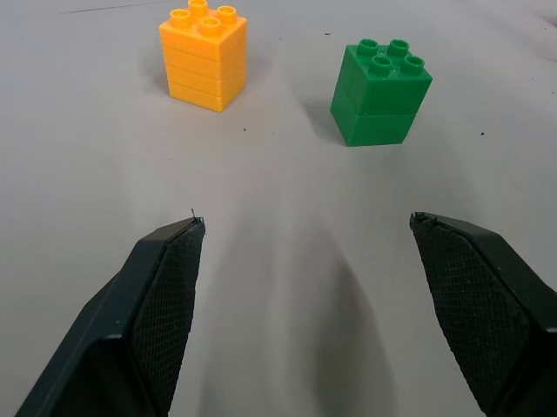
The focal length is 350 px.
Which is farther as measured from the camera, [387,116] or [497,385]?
[387,116]

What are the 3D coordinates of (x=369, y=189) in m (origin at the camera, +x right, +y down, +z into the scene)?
(0.042, -0.009, 0.160)

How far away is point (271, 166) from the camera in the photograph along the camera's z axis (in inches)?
6.41

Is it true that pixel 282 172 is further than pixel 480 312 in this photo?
Yes

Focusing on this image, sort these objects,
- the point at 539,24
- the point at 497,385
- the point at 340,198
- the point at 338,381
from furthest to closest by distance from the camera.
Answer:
1. the point at 539,24
2. the point at 340,198
3. the point at 338,381
4. the point at 497,385

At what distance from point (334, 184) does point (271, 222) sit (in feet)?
0.126

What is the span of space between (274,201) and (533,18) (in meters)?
0.325

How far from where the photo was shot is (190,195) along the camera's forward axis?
0.144 meters

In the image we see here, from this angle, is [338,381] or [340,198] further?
[340,198]

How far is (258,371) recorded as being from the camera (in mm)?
104

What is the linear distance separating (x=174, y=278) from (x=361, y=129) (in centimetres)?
12.4

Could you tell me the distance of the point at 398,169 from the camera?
0.171 m

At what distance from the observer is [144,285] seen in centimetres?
6.3

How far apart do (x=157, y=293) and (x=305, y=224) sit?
0.084m

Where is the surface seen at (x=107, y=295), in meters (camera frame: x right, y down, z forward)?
(-0.031, 0.016, 0.062)

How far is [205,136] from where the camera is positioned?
0.170 metres

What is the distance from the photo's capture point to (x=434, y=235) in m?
0.089

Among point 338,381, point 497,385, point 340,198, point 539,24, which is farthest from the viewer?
point 539,24

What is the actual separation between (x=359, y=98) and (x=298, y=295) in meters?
0.094

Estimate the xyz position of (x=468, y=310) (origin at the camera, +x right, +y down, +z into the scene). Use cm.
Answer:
(4.0, 2.1, 7.2)

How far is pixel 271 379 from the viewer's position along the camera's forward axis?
103mm

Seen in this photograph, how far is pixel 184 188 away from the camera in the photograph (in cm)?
14.6

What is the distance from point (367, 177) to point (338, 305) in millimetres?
70
